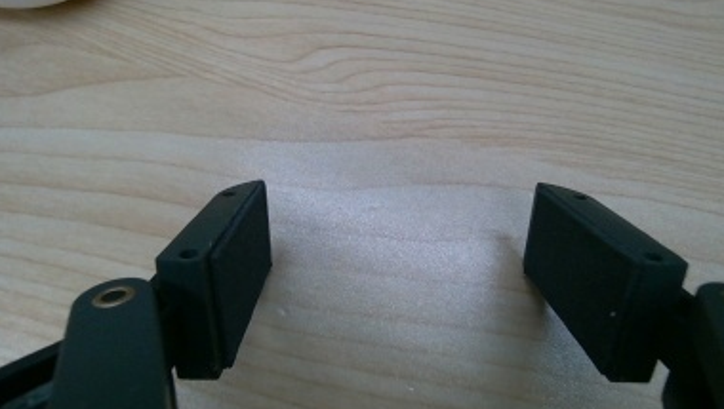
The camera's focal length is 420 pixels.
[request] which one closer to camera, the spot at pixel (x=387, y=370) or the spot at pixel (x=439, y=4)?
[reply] The spot at pixel (x=387, y=370)
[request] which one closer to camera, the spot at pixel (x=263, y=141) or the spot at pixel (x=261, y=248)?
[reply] The spot at pixel (x=261, y=248)
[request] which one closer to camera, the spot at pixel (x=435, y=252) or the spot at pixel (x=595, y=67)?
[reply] The spot at pixel (x=435, y=252)
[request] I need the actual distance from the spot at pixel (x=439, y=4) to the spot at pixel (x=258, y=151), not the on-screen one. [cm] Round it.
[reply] About 9 cm
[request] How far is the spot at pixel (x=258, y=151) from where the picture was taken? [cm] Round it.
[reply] About 12 cm
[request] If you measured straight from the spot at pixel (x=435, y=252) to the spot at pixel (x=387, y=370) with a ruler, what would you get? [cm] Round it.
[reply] About 3 cm
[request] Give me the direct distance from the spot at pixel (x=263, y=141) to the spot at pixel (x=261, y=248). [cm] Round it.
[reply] About 4 cm
